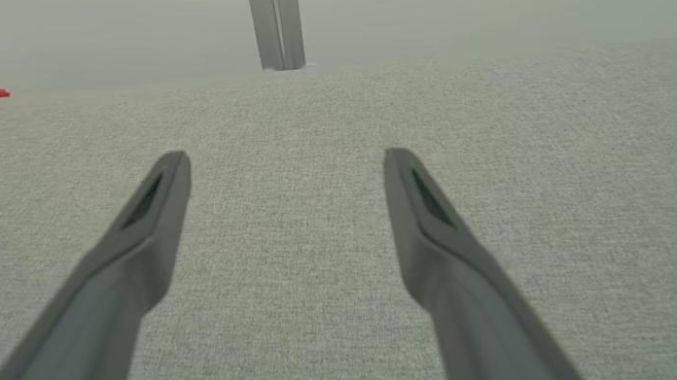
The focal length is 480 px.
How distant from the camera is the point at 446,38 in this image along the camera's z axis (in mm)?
750

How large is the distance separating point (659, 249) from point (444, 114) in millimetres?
157

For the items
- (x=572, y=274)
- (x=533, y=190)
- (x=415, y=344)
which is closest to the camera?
(x=415, y=344)

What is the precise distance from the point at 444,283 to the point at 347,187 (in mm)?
223

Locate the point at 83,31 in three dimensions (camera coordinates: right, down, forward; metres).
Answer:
(-0.434, -0.267, 0.740)

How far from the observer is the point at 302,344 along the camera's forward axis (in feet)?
0.754

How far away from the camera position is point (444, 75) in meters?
0.429

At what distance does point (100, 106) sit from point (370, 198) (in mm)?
291

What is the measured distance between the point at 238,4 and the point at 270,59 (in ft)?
0.350

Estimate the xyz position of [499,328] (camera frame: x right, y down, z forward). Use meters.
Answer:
(0.022, 0.019, 0.073)

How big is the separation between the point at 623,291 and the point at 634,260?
0.021 m

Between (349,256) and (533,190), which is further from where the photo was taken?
(533,190)

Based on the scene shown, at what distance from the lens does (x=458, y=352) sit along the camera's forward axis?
7.6 centimetres

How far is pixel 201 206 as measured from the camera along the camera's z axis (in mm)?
299

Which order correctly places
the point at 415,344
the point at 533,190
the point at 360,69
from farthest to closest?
the point at 360,69 > the point at 533,190 > the point at 415,344

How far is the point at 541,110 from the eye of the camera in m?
0.367

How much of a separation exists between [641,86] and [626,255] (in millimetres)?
192

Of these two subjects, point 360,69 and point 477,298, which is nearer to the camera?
point 477,298

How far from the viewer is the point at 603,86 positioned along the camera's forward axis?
0.395m

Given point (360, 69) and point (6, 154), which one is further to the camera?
point (360, 69)

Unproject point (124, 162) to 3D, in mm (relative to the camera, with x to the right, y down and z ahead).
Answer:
(-160, -19, 342)

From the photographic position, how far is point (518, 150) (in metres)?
0.328

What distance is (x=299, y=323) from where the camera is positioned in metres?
0.238
